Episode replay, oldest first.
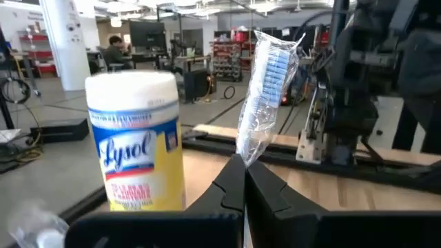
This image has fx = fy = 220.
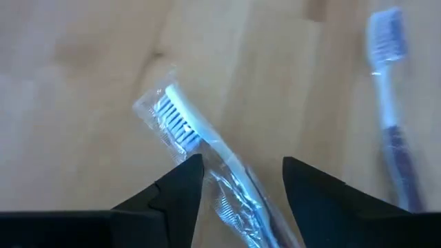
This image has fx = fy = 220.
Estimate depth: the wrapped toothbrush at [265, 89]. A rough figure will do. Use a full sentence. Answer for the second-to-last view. The depth of the wrapped toothbrush at [265, 89] is 0.1 m.
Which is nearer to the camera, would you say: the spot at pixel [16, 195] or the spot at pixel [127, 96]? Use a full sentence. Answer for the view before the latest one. The nearer to the camera, of the spot at pixel [16, 195] and the spot at pixel [127, 96], is the spot at pixel [127, 96].
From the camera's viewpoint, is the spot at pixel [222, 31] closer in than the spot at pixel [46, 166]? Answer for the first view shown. no
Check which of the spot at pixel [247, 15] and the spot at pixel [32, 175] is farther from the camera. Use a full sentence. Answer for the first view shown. Looking at the spot at pixel [247, 15] and the spot at pixel [32, 175], the one further back is the spot at pixel [247, 15].
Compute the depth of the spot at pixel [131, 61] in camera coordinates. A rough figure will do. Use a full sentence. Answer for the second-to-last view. The spot at pixel [131, 61] sits 3.8 m from the camera.
